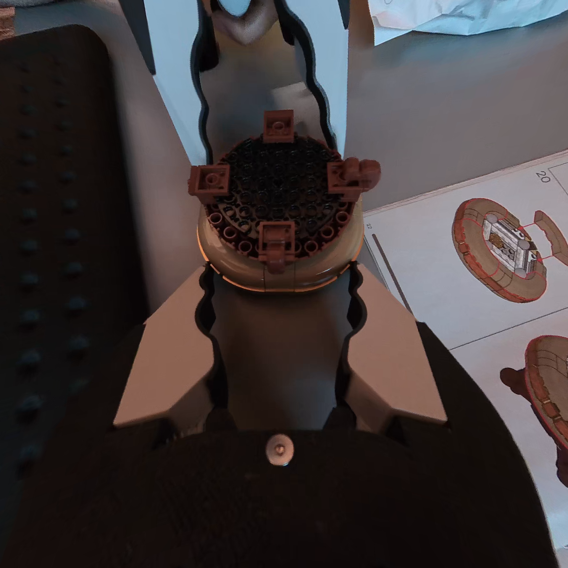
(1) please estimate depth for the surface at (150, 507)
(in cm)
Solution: 4.3
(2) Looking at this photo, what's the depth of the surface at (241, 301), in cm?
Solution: 14.7
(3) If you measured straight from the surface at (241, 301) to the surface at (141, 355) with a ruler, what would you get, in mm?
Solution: 75
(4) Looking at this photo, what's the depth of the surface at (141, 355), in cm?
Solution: 7.6
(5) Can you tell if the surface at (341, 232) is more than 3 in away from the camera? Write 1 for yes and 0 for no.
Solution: 1
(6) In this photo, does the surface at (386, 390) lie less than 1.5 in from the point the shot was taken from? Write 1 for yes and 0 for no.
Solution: 0
